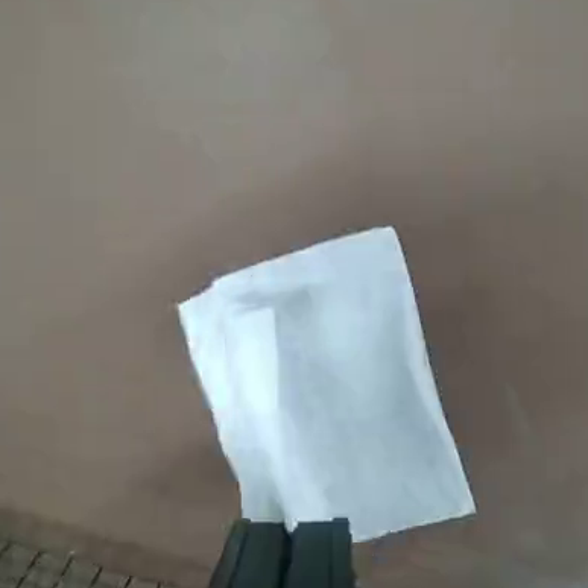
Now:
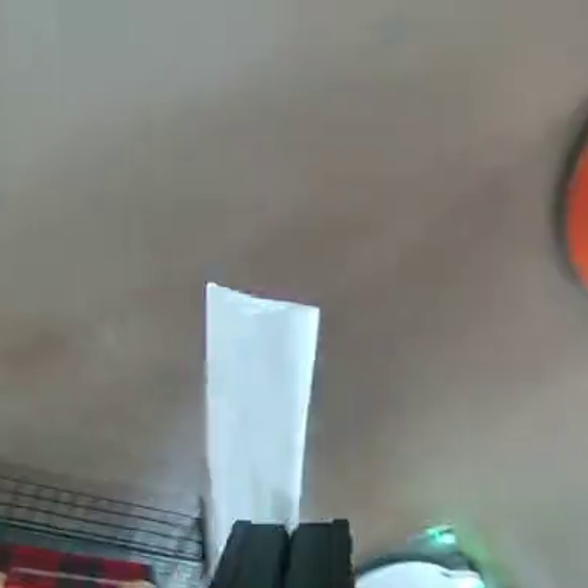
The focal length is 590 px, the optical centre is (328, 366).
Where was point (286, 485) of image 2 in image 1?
moved
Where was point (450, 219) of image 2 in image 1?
out of view
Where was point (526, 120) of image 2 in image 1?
out of view
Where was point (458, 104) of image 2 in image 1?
out of view
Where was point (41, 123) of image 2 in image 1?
[461, 54]
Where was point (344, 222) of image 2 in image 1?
out of view
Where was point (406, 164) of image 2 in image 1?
out of view
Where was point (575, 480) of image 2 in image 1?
out of view
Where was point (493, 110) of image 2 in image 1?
out of view
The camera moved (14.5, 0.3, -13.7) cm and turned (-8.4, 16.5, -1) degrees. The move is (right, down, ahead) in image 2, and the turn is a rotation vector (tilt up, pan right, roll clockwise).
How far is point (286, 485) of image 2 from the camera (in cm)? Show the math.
Match in image 1: it moved, so can't triangulate
Depth: about 15.7 cm
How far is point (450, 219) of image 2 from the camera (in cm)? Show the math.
Match in image 1: out of view, so can't triangulate
Depth: about 39.5 cm
